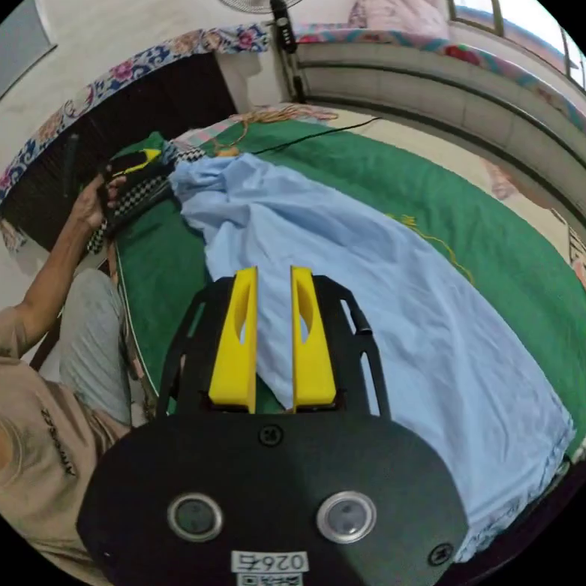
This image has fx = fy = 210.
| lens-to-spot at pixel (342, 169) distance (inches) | 21.6 |
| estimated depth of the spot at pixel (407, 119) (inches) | 35.1 |
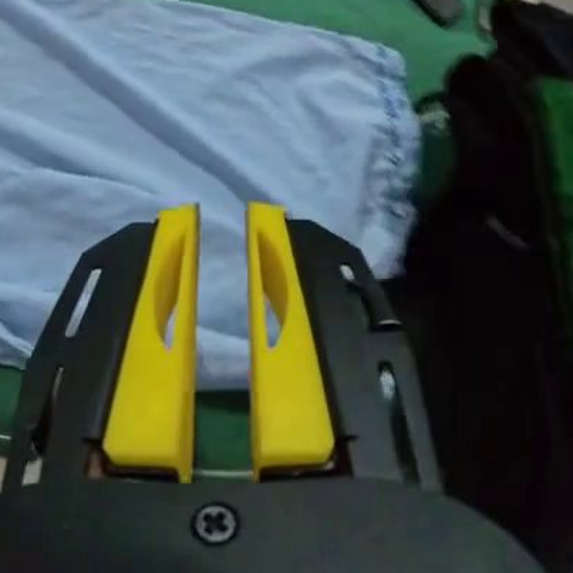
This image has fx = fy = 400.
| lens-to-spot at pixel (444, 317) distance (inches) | 17.1 |
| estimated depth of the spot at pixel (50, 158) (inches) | 14.8 |
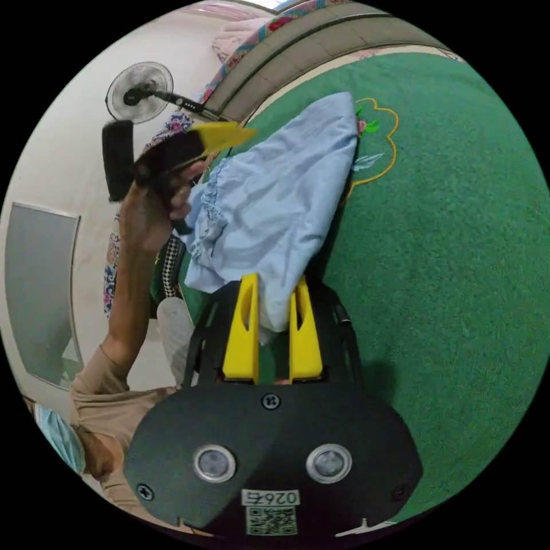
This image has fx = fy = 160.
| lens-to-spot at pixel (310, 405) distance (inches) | 1.7 |
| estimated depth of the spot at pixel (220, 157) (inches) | 30.0 |
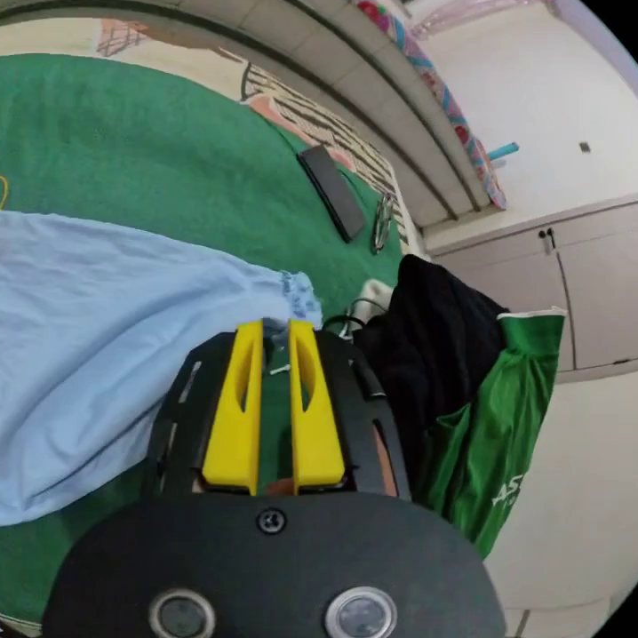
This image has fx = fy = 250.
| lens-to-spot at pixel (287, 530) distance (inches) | 1.6 |
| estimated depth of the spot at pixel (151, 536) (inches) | 1.3 |
